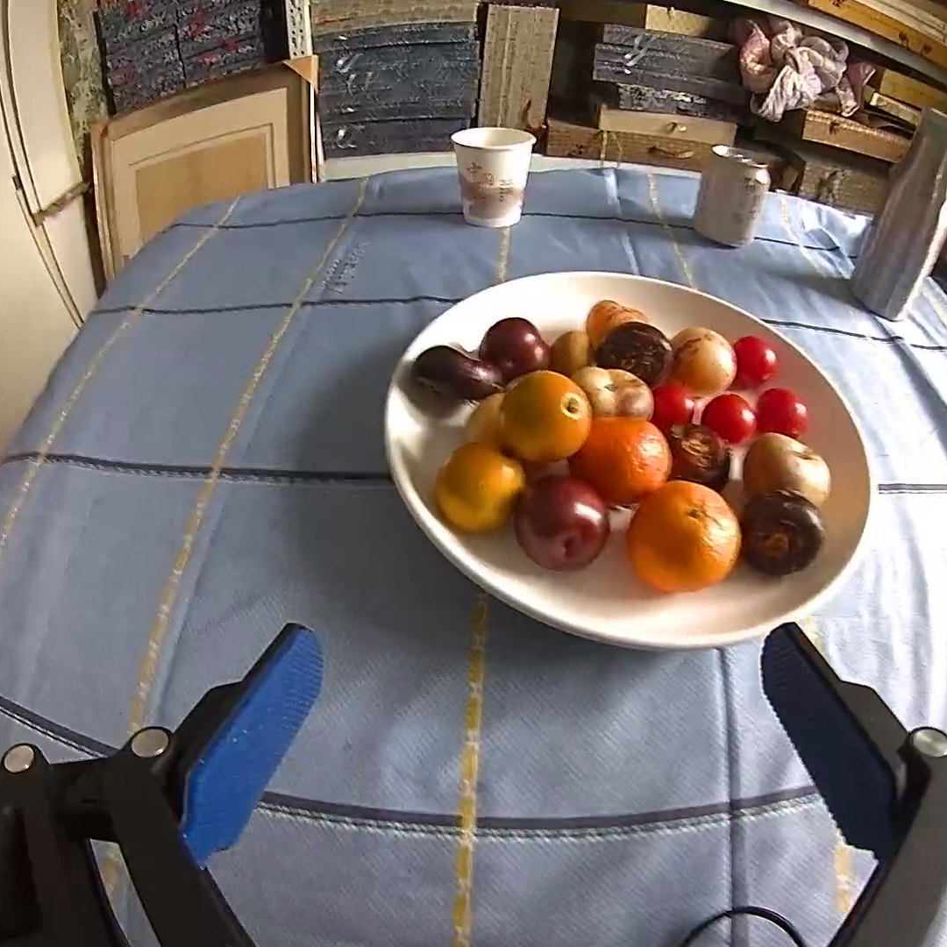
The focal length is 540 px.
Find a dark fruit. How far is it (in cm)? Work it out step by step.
Pixel: (559, 521)
Edges: (519, 502), (604, 544)
Apparent size = sqrt((604 - 519)^2 + (544 - 502)^2) = 95 px
Real size: about 3.8 cm
Distance = focal length * real size / apparent size = 540 * 3.8 / 95 = 21.6 cm
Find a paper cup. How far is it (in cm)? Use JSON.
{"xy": [492, 157], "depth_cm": 39.7}
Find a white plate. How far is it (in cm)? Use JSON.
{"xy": [603, 604], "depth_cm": 22.0}
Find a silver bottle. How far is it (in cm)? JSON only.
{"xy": [906, 239], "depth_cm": 36.9}
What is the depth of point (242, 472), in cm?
26.7
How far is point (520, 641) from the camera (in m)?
0.223
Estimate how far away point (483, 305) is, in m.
0.313
